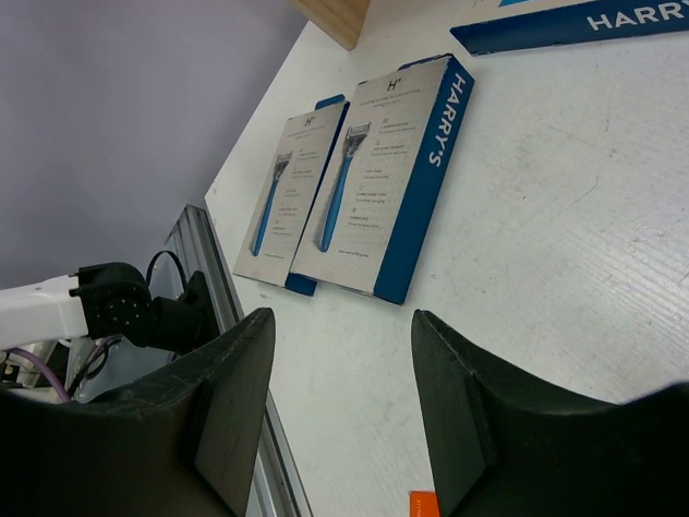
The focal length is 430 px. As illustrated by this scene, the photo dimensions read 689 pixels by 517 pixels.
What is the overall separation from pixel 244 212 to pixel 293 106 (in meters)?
0.156

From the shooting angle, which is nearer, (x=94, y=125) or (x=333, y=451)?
(x=333, y=451)

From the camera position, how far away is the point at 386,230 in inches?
12.11

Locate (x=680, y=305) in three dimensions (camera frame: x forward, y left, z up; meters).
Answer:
(0.194, -0.154, -0.022)

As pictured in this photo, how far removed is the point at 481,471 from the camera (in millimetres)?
69

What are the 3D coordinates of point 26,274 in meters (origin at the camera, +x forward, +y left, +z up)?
(0.710, 0.533, -0.026)

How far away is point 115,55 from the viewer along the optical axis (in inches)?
23.45

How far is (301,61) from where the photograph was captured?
603 millimetres

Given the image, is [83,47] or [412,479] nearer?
[412,479]

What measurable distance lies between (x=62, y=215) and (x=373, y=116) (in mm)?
577

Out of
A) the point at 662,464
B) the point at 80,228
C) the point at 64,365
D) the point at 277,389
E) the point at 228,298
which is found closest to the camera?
the point at 662,464

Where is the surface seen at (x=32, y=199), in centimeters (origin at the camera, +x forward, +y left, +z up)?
(65.1, 48.0, 9.1)

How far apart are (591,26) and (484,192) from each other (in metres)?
0.116

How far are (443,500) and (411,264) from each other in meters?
0.226

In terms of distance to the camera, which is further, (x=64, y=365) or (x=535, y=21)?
(x=64, y=365)

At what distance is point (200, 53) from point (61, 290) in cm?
40.1

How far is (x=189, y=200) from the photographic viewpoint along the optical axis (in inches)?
29.84

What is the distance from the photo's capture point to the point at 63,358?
118.0cm

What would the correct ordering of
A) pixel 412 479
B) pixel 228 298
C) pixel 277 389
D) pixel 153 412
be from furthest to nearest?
pixel 228 298
pixel 277 389
pixel 412 479
pixel 153 412

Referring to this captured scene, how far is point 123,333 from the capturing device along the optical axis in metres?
0.475

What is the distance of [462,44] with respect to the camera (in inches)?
13.35

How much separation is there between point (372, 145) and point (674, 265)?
0.223 metres

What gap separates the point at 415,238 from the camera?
0.317 meters
